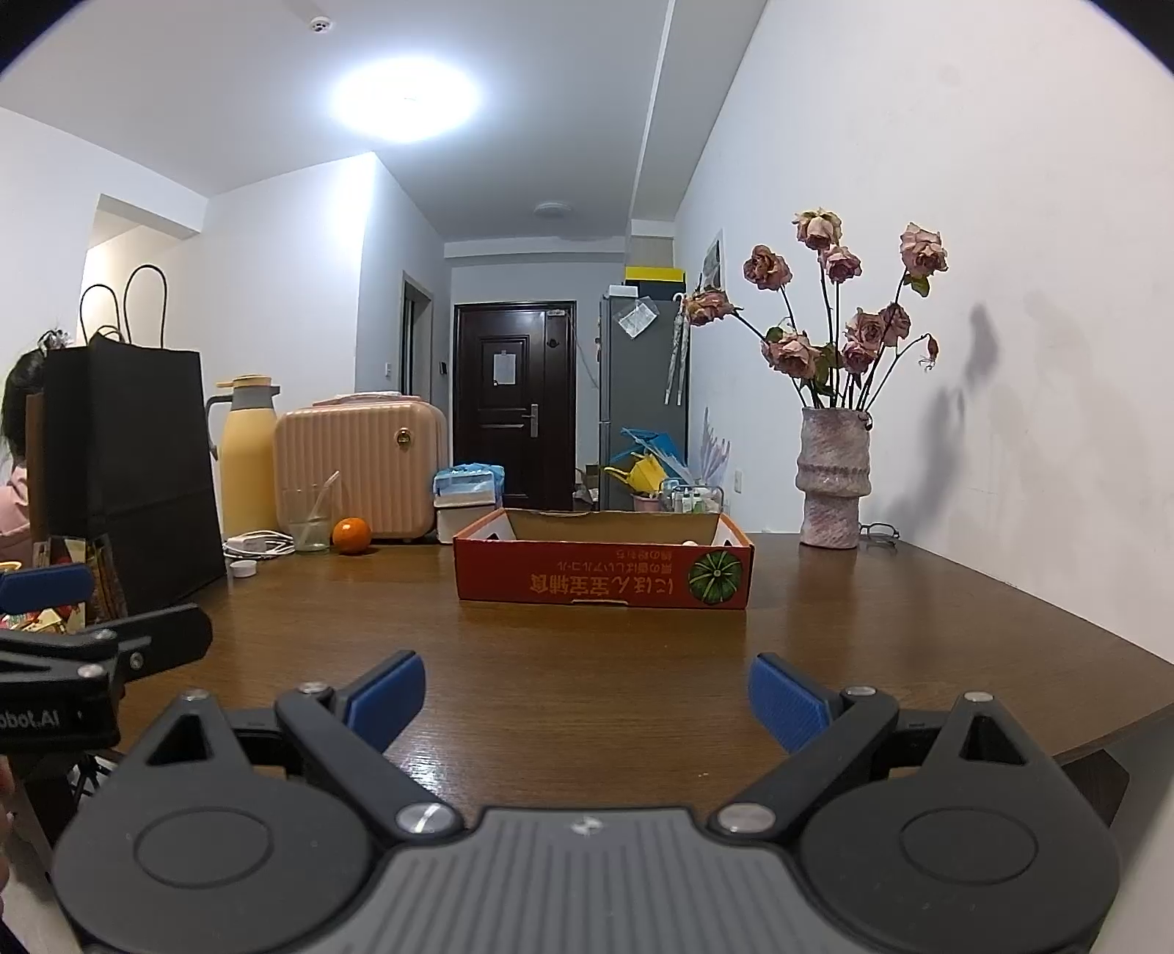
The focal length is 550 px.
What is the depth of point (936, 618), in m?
0.511
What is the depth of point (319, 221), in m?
2.638
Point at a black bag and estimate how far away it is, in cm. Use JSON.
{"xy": [128, 468], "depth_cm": 44.0}
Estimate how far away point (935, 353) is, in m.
0.697
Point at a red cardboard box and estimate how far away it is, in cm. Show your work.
Pixel: (515, 555)
Opposite edges: (455, 553), (751, 563)
Size in pixels = sqrt((751 - 455)^2 + (563 - 553)^2) = 296 px
True size: about 31.6 cm
Depth = focal length * true size / size in pixels = 550 * 31.6 / 296 = 58.7 cm
